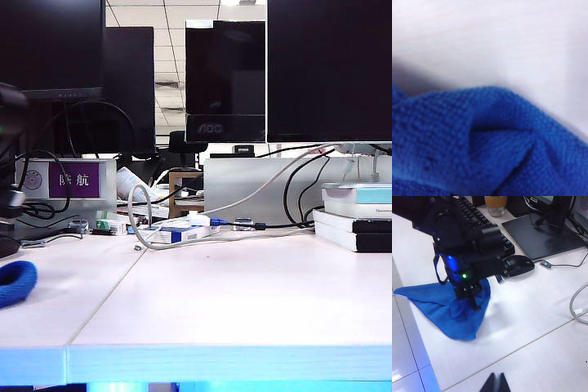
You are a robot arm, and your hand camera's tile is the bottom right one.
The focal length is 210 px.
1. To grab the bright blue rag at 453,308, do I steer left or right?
left
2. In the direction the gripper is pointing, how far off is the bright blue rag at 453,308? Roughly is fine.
about 0.34 m
